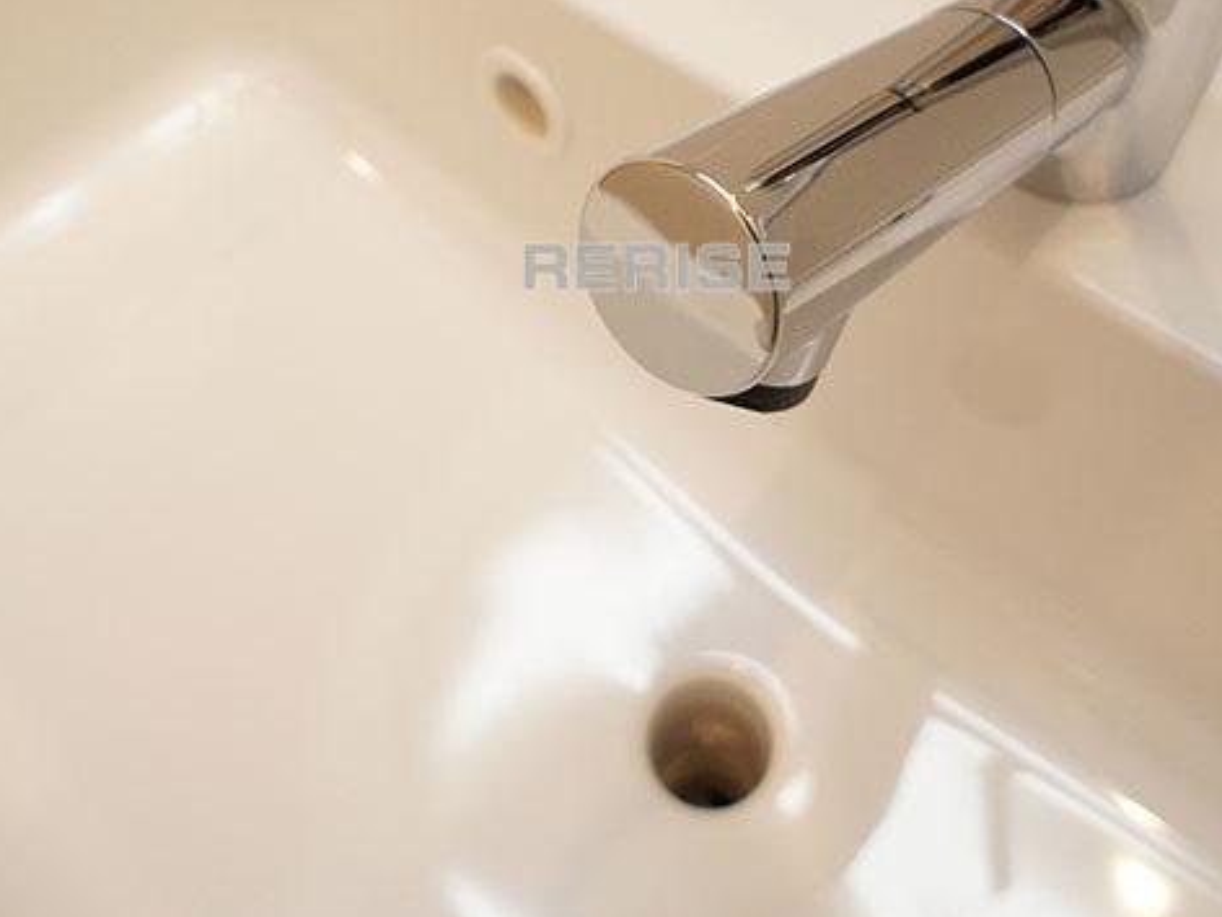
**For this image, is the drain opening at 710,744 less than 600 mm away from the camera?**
yes

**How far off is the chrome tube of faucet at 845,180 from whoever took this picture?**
22.6 cm, roughly.

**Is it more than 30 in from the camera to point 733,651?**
no

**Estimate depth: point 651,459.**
It's roughly 41.6 cm from the lens.

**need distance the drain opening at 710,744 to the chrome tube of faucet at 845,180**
It's about 21.5 cm.

